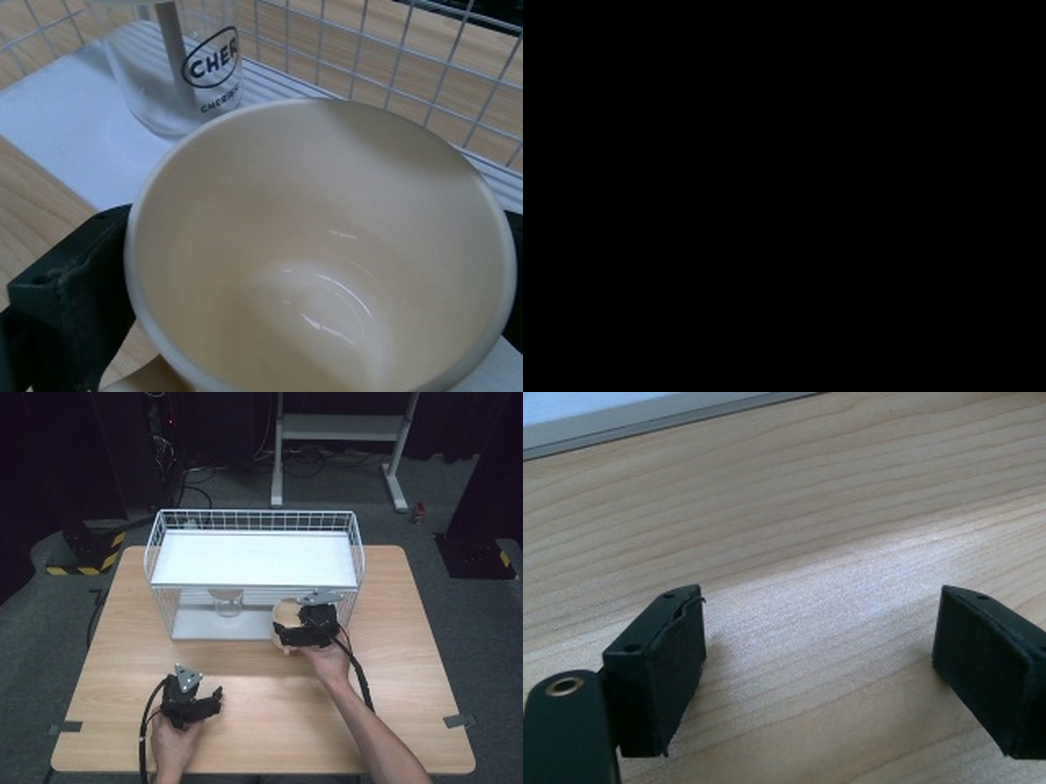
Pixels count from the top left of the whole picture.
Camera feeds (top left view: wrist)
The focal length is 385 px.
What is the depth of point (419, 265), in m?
0.11
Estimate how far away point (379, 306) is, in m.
0.13
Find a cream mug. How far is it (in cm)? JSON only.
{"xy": [319, 265], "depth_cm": 14.5}
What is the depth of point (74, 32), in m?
0.34
